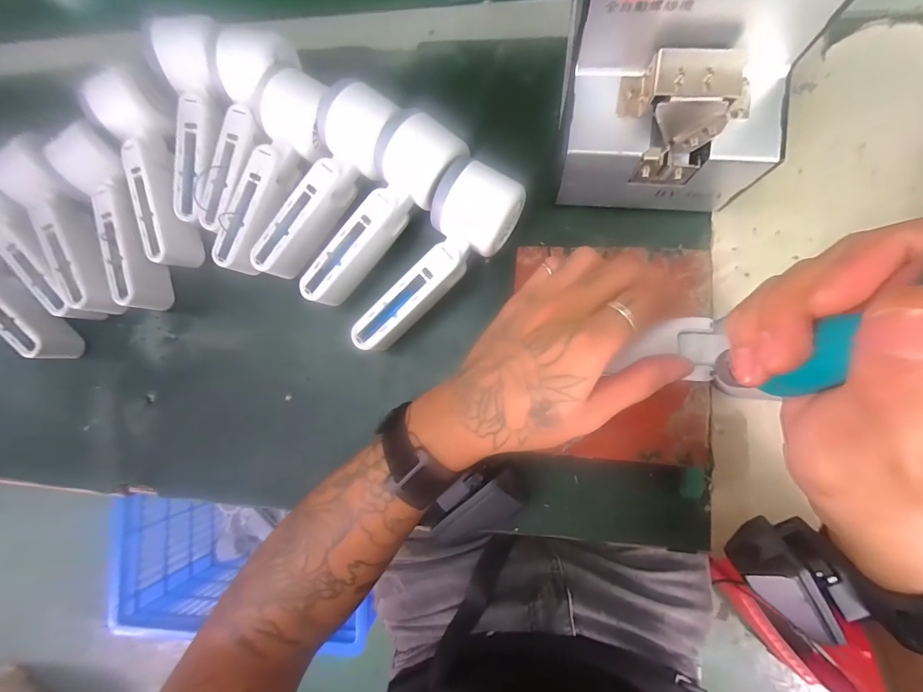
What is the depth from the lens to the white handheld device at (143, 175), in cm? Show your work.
Opposite edges: (108, 66), (192, 267)
Actual span across the line of sight ≈ 18.4 cm
Span in pixels = sqrt((192 - 108)^2 + (267 - 66)^2) = 218 px
Focal length ≈ 390 px
Depth = focal length * actual span / span in pixels = 390 * 18.4 / 218 = 32.9 cm
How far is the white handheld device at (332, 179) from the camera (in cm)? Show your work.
Opposite edges: (368, 86), (276, 276)
Actual span across the line of sight ≈ 17.0 cm
Span in pixels = sqrt((368 - 276)^2 + (276 - 86)^2) = 211 px
Depth = focal length * actual span / span in pixels = 390 * 17.0 / 211 = 31.4 cm
